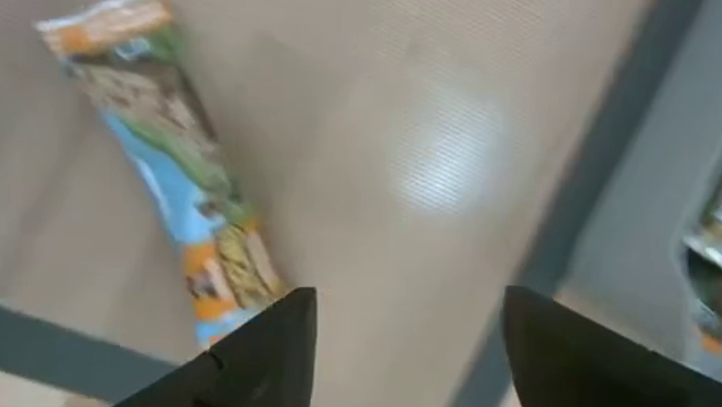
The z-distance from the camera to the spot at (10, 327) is 198 millimetres.
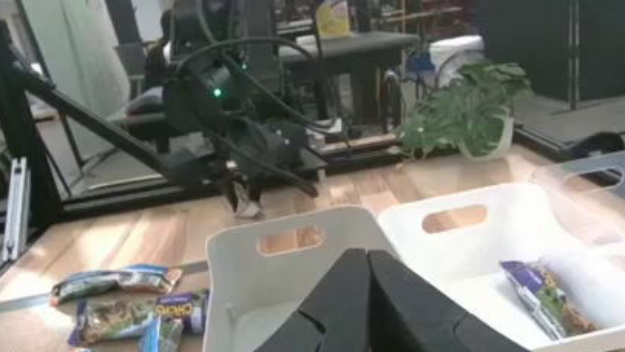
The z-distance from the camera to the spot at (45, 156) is 750 millimetres.
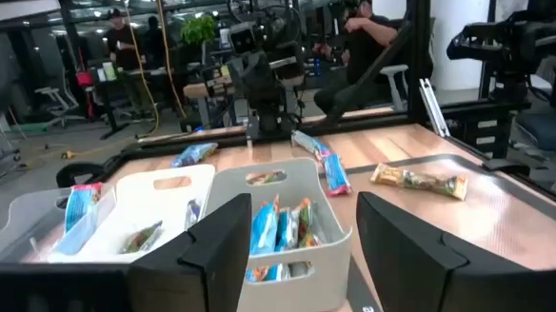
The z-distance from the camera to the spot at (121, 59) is 3592 millimetres.
